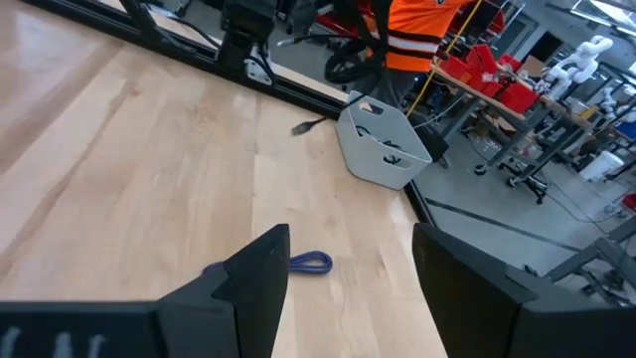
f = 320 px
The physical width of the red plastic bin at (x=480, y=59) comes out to 226 millimetres.
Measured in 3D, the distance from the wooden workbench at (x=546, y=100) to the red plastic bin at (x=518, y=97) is 385 millimetres.
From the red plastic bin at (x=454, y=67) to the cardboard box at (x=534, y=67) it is 1417 millimetres.
